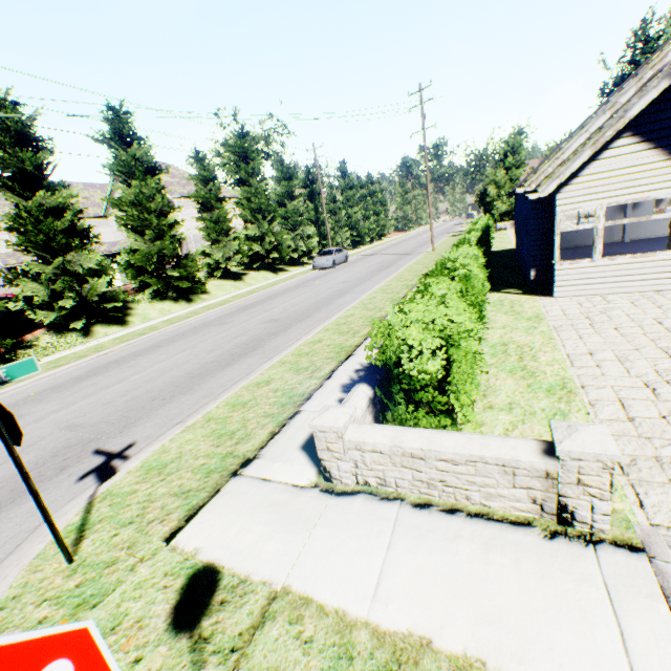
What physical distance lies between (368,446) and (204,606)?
83.0 inches

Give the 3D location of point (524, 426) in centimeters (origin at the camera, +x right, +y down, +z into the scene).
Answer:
(271, 130, 480)

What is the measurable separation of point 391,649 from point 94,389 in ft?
33.3

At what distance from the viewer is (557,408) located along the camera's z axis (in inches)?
200

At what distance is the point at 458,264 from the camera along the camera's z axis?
938 cm

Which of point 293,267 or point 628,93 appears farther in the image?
point 293,267

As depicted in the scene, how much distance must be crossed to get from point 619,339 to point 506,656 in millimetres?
6895

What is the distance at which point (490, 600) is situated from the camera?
268cm

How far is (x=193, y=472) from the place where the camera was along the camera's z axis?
493 centimetres

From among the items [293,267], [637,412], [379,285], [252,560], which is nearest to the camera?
[252,560]

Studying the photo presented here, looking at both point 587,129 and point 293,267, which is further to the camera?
point 293,267

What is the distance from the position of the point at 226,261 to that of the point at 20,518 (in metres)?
22.5

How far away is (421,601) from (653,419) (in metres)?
4.07

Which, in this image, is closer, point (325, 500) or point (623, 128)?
point (325, 500)

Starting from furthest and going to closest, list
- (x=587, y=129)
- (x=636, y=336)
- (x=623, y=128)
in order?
(x=587, y=129)
(x=623, y=128)
(x=636, y=336)

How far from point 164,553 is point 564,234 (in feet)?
74.1

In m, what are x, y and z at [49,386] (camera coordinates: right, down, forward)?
(-9.03, 1.61, 10.60)

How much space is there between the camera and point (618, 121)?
8.12 metres

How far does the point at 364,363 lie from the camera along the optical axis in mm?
7762

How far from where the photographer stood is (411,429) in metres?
3.77

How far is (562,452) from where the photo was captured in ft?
9.59

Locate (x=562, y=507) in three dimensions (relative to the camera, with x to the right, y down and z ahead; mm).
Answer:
(2112, 1604, 3121)

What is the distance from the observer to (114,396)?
28.6ft
